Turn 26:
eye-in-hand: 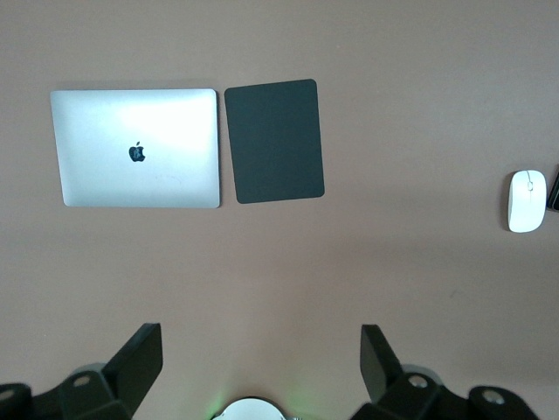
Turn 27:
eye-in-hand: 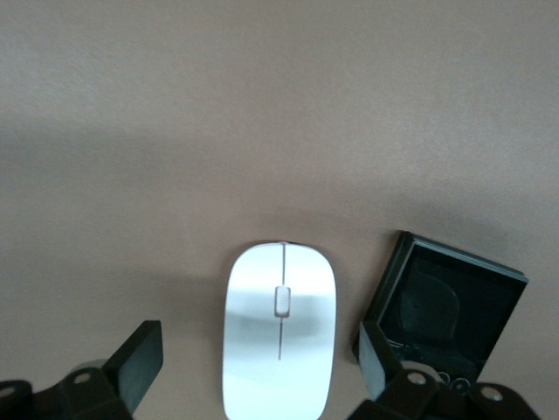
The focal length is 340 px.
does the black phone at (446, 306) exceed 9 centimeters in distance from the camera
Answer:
Yes
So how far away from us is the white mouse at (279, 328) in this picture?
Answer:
16.4 centimeters
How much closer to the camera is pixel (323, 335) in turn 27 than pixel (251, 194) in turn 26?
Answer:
46.5 centimeters
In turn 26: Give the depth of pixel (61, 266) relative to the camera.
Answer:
67.6 centimeters
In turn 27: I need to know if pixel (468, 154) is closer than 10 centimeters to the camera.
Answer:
No
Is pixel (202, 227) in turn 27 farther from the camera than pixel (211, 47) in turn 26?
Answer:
No
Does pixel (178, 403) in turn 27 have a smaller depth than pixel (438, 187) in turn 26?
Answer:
Yes
